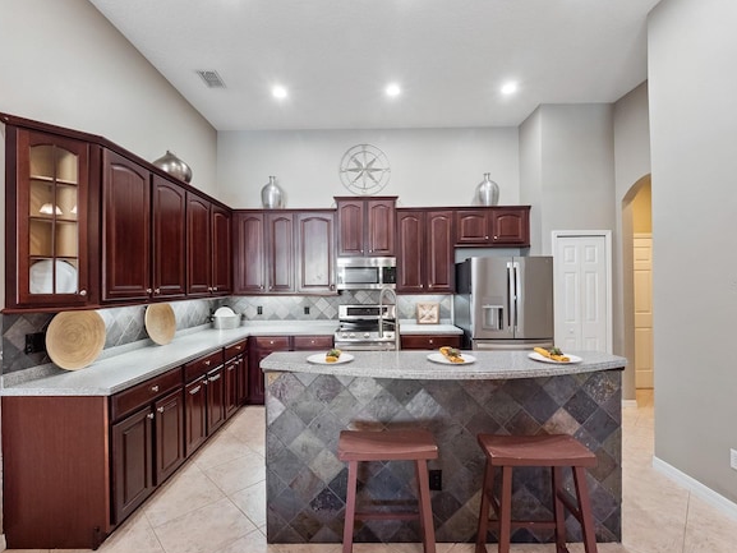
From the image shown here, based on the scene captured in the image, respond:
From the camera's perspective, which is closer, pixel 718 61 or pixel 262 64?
pixel 718 61

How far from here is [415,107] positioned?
4306 millimetres

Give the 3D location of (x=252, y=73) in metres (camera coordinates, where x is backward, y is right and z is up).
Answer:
(-3.56, -1.14, 1.99)

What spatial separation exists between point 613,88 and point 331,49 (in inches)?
122

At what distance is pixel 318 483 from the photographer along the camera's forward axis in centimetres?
203

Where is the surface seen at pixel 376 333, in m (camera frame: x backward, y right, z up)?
(-4.23, 0.09, -0.69)

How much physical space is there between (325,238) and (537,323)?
2.69 metres

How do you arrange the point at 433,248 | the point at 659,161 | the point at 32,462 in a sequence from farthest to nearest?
the point at 433,248 → the point at 659,161 → the point at 32,462

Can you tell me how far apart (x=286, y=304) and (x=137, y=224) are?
8.14 feet

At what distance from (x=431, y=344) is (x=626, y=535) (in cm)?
241

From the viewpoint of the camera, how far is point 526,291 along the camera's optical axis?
12.7 feet

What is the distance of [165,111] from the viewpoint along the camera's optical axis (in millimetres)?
3712

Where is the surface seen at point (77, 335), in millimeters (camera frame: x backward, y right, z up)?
(-2400, -1953, -398)

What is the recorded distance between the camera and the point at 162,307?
3449 mm

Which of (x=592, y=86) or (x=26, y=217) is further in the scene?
(x=592, y=86)

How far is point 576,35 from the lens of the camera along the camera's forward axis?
3.07 meters

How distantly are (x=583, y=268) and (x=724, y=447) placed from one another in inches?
88.0

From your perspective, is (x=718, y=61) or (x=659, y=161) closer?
(x=718, y=61)

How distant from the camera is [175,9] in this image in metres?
2.74

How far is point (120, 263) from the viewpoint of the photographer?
2.47 meters

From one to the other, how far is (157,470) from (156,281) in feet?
4.59

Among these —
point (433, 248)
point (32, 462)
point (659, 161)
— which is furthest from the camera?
point (433, 248)

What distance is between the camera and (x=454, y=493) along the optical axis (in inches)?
78.9
